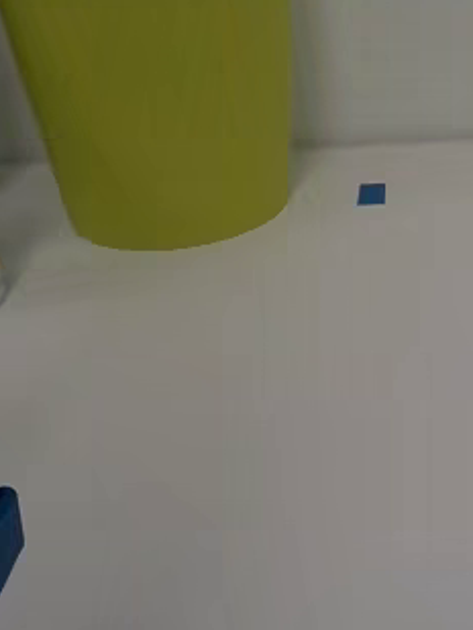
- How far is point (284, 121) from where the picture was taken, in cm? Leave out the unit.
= 52.9
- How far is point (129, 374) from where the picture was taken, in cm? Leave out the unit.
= 40.1
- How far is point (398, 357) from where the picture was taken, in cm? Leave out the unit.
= 38.4
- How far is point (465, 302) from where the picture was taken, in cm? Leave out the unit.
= 41.9
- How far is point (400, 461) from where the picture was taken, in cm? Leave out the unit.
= 32.2
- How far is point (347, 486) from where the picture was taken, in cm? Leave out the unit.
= 31.4
